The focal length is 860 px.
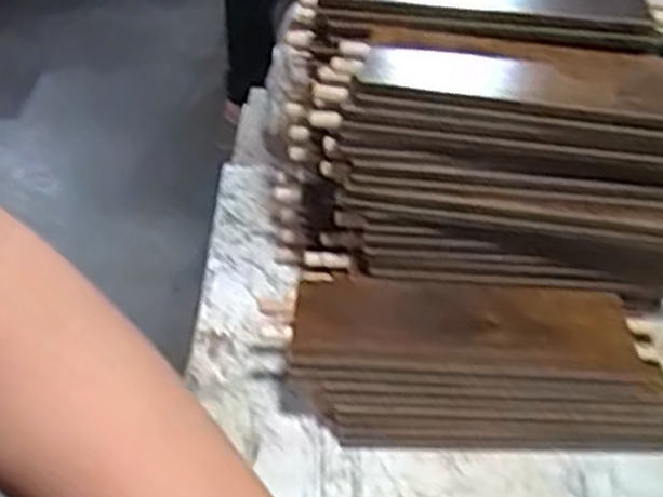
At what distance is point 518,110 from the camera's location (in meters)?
0.421

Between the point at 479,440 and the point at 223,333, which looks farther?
the point at 223,333

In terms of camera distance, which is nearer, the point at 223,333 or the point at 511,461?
the point at 511,461

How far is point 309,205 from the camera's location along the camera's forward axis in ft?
1.841

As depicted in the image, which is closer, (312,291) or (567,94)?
(567,94)

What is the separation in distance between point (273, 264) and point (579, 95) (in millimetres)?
265

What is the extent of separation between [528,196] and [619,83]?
0.072 metres

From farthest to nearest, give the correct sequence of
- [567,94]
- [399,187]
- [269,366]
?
[269,366] → [399,187] → [567,94]

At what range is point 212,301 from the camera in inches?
22.61

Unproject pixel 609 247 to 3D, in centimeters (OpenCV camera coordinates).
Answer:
(14.9, 0.0, 45.7)

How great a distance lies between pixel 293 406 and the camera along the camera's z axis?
50.6 centimetres

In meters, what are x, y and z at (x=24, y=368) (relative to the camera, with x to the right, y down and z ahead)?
(-0.101, 0.040, 0.286)

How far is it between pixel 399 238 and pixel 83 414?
0.238 meters

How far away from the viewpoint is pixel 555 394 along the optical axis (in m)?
0.451

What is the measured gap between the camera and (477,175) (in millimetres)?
447

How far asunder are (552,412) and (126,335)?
24.4 cm

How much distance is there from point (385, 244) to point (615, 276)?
13.0 cm

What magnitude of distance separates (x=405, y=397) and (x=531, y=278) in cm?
10.1

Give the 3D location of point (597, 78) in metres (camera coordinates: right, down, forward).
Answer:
(0.134, -0.086, 0.430)

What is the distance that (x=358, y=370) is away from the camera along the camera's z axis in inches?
17.87

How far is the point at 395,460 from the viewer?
0.474 metres

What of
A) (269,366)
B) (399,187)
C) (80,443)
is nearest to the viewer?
(80,443)

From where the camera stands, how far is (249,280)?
0.592m
